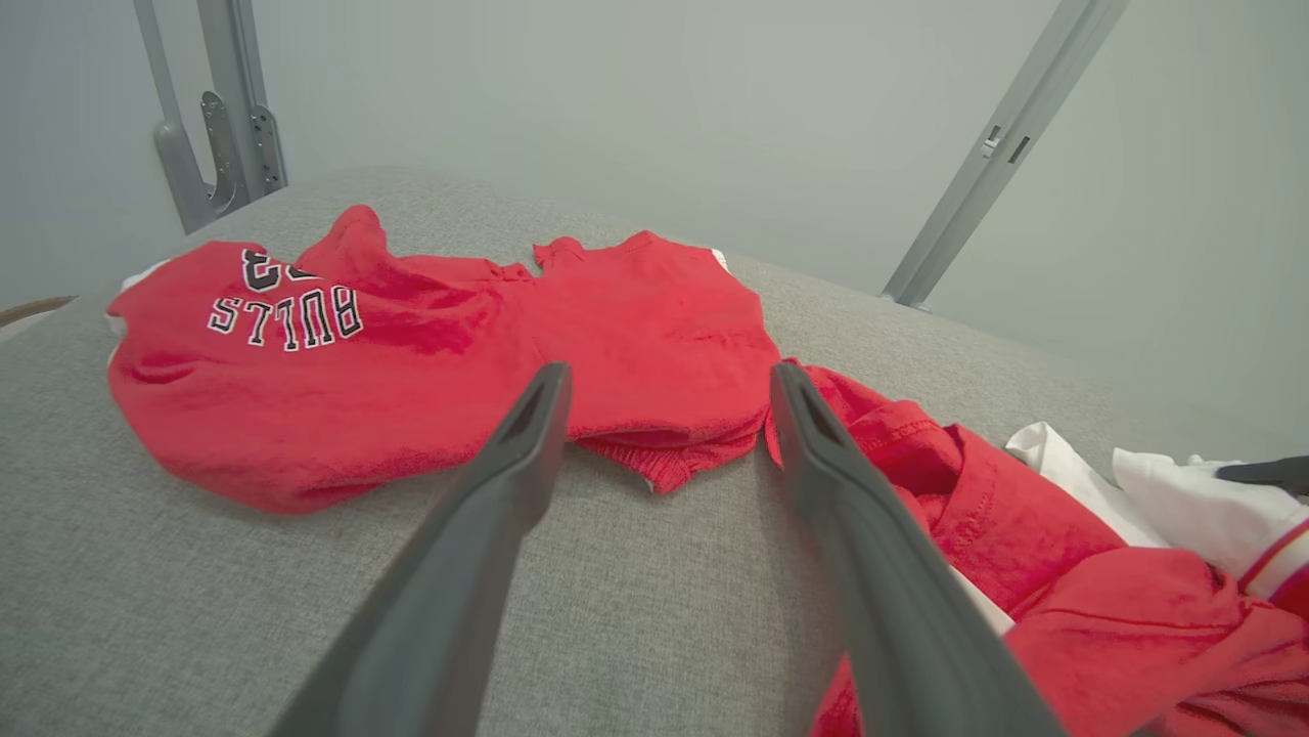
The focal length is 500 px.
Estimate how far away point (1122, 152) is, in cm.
61.2
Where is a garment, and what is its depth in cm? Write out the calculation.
Pixel: (320, 375)
Edge pixels: (108, 371), (767, 335)
Size in the image = sqrt((767 - 108)^2 + (371 - 335)^2) = 660 px
Physical size ≈ 28.0 cm
Depth = focal length * physical size / size in the image = 500 * 28.0 / 660 = 21.2 cm
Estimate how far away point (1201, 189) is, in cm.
62.1
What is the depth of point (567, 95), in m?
0.66
